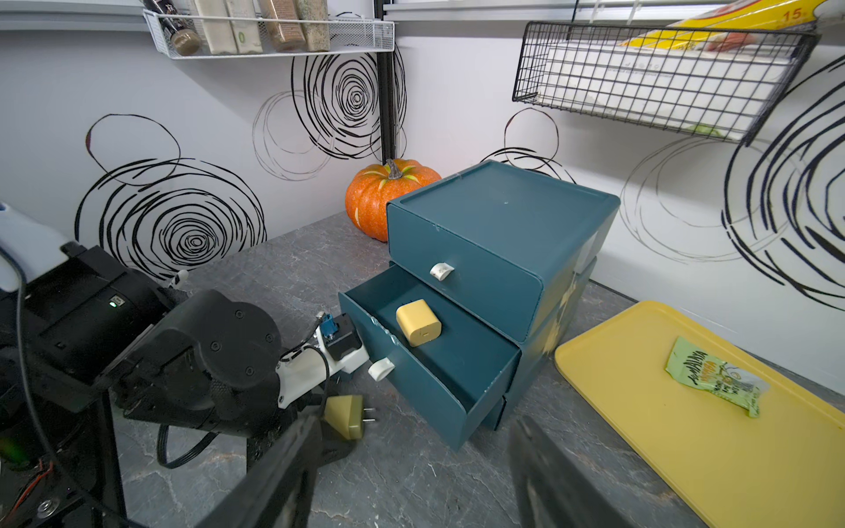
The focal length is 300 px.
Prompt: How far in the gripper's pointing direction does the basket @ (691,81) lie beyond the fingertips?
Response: 28.4 centimetres

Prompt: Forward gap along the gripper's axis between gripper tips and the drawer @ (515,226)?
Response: 21.8 centimetres

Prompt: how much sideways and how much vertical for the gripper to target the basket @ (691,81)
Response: Right: 27.9 centimetres, up: 10.8 centimetres

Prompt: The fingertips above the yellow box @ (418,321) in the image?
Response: No

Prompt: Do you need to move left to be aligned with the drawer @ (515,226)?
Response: No

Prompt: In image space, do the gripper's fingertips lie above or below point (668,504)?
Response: Above

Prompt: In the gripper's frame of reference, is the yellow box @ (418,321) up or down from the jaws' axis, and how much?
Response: Down: 11.8 centimetres

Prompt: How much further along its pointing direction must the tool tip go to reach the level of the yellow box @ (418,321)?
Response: 21.1 centimetres

